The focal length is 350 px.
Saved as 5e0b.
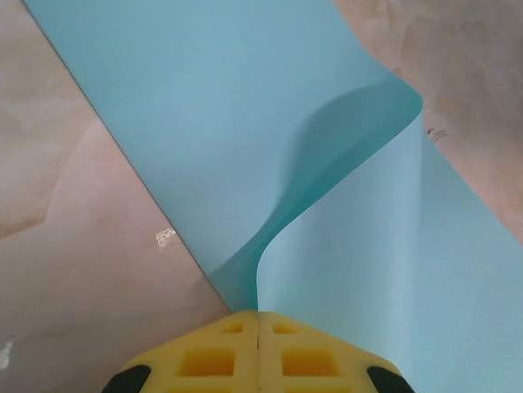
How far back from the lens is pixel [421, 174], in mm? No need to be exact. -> About 132 millimeters
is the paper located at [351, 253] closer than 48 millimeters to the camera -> No
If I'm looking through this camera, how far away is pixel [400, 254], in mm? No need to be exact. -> About 117 millimeters
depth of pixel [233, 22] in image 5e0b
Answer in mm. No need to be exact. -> About 112 millimeters
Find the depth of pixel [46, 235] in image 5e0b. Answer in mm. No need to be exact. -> About 80 millimeters
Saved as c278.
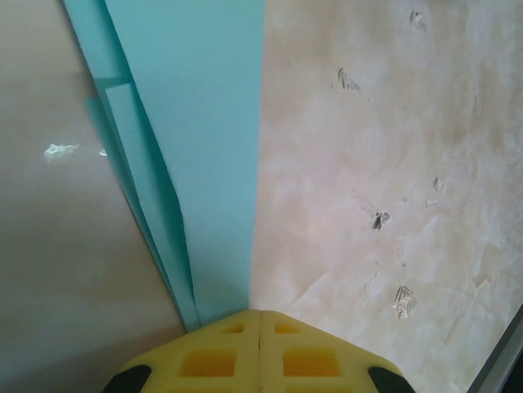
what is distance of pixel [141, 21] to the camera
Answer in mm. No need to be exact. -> About 67 millimeters
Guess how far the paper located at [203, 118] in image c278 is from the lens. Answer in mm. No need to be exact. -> About 78 millimeters
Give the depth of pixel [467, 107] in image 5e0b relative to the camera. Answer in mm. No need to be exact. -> About 155 millimeters
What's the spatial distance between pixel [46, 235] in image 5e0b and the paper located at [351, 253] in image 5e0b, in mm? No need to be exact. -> About 83 millimeters
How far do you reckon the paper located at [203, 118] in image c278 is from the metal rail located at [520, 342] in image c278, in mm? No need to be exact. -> About 354 millimeters
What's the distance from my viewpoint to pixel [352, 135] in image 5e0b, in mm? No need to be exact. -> About 122 millimeters
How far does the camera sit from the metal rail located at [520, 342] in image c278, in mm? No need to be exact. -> About 301 millimeters
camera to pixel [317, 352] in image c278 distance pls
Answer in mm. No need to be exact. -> About 71 millimeters
